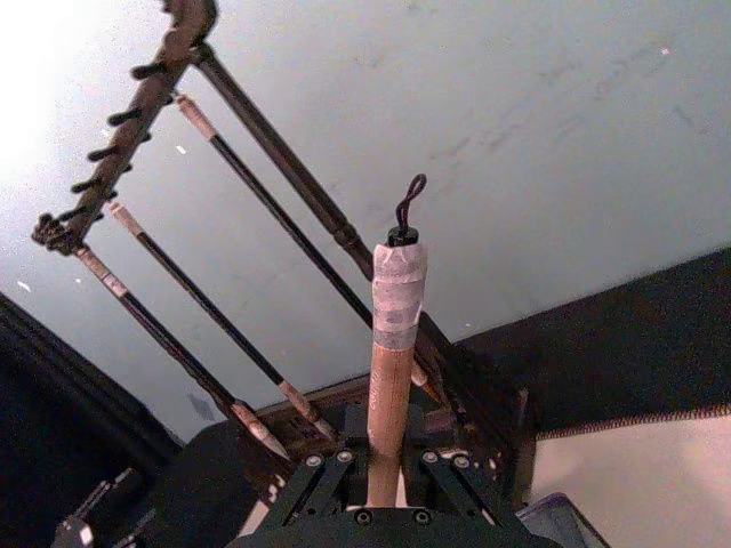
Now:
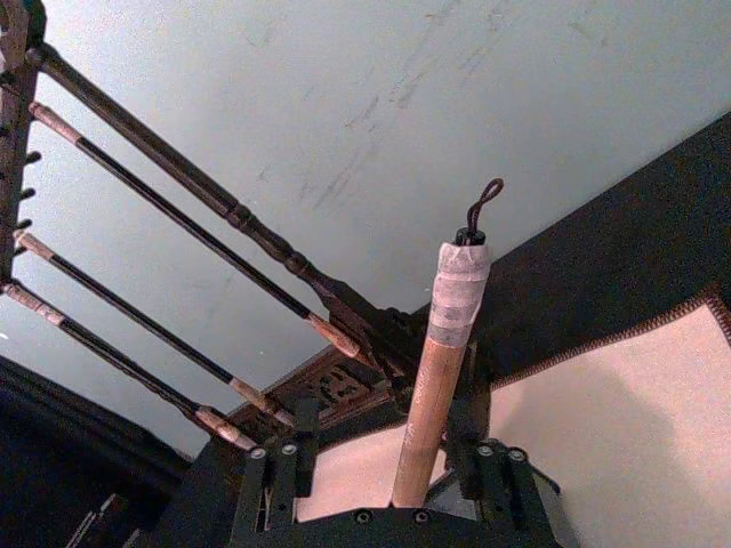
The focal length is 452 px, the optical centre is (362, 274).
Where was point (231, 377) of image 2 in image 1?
[281, 379]
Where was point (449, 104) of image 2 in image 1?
[537, 158]
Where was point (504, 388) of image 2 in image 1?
[552, 441]
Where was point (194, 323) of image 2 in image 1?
[224, 312]
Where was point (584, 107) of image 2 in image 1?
[668, 186]
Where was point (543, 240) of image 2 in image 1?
[598, 301]
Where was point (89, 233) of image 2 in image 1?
[144, 207]
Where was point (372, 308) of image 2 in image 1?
[447, 342]
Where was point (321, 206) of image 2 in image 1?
[384, 226]
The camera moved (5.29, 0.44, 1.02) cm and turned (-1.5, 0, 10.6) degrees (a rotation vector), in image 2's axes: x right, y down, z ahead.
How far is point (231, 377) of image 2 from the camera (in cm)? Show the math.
Same point in image 1: (281, 379)
Lens distortion: small
Without the rotation = (281, 379) rotated by (1.5, 0, -10.6) degrees = (301, 380)
Parallax in x = 301 - 231 = 70 px
Pixels from centre = 301 - 362 = -61 px
Depth = (focal length × move right - pixels from centre × move ahead) / parallax = (452 × 5.29 - (-61) × 1.02) / 70 = (2391.08 - (-62.22)) / 70 = 2453.3 / 70 = 35.0 cm
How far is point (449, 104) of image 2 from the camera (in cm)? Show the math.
Same point in image 1: (537, 158)
Lens distortion: small
Without the rotation = (537, 158) rotated by (1.5, 0, -10.6) degrees = (513, 115)
Parallax in x = 513 - 449 = 64 px
Pixels from centre = 513 - 362 = 151 px
Depth = (focal length × move right - pixels from centre × move ahead) / parallax = (452 × 5.29 - 151 × 1.02) / 64 = (2391.08 - 154.02) / 64 = 2237.06 / 64 = 35.0 cm
